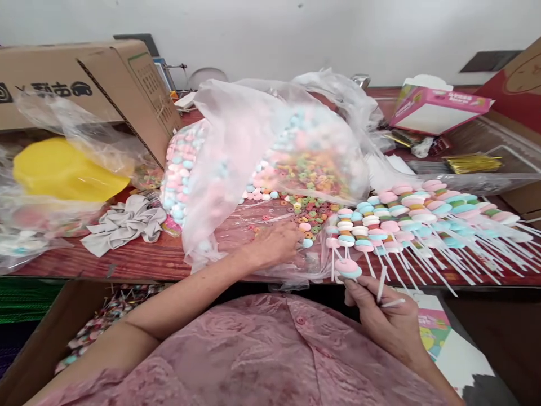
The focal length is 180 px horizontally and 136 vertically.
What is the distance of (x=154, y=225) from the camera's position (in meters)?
0.367

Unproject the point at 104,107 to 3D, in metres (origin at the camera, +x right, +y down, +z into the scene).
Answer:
(-0.320, -0.245, 0.307)

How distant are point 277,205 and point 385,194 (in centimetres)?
22.0

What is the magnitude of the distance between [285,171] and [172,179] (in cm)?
26.7

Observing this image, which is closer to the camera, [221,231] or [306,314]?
[306,314]

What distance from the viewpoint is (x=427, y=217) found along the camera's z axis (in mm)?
332

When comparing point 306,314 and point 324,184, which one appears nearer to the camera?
point 306,314

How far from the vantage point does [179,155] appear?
1.318 ft

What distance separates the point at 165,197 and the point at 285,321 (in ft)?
1.231

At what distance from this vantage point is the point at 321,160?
452 mm

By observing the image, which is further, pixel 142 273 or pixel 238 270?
pixel 142 273

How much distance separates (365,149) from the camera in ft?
1.601

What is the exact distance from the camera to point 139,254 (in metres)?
0.341

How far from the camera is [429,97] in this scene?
47.0 centimetres

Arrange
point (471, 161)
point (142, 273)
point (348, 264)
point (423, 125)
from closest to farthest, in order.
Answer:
point (348, 264)
point (142, 273)
point (471, 161)
point (423, 125)

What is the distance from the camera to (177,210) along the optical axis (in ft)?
1.197

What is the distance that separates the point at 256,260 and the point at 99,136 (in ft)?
1.424

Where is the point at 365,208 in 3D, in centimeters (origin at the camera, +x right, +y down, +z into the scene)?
(19.2, 1.5, 39.1)

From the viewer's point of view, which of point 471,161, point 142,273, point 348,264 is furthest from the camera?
point 471,161

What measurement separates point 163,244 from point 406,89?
0.850 metres

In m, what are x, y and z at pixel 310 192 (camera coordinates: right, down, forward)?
(0.084, -0.031, 0.405)

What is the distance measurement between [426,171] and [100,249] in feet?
2.678

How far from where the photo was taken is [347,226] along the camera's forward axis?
0.381 metres
